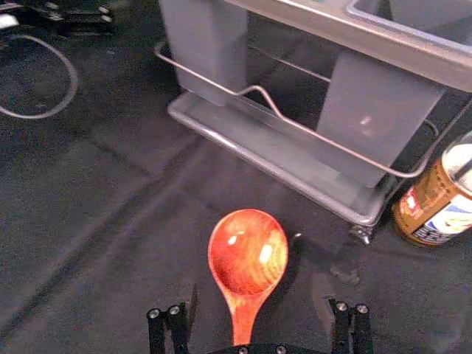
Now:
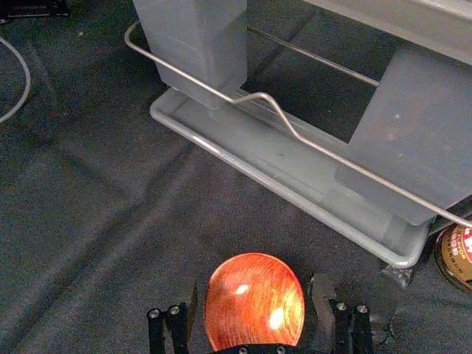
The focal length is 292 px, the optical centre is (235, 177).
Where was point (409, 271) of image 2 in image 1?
[370, 229]
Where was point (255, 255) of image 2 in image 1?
[250, 211]
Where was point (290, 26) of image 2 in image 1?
[283, 49]
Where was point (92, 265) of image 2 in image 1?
[119, 225]
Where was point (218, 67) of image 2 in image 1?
[224, 72]
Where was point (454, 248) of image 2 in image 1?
[401, 208]
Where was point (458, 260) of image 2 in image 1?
[404, 217]
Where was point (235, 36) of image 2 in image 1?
[237, 50]
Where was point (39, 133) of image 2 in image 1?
[78, 126]
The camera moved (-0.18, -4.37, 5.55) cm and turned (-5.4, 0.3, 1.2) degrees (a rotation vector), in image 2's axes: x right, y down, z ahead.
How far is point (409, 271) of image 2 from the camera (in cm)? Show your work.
In image 1: (370, 229)
Lens distortion: small
Corrected for the turn = (370, 229) rotated by (5.4, -0.3, -1.2) degrees = (367, 198)
Parallax in y = 198 − 271 = -73 px
Pixels from centre = 198 − 177 = 21 px
Depth = (focal length × move down − pixels from centre × move ahead) / parallax = (292 × (-4.37) − 21 × 5.55) / (-73) = (-1276.04 − 116.55) / (-73) = -1392.59 / (-73) = 19.1 cm
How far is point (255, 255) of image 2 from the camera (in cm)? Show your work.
In image 1: (250, 211)
Lens distortion: small
Corrected for the turn = (250, 211) rotated by (5.4, -0.3, -1.2) degrees = (249, 183)
Parallax in y = 183 − 255 = -72 px
Pixels from centre = 183 − 177 = 6 px
Depth = (focal length × move down − pixels from centre × move ahead) / parallax = (292 × (-4.37) − 6 × 5.55) / (-72) = (-1276.04 − 33.3) / (-72) = -1309.34 / (-72) = 18.2 cm
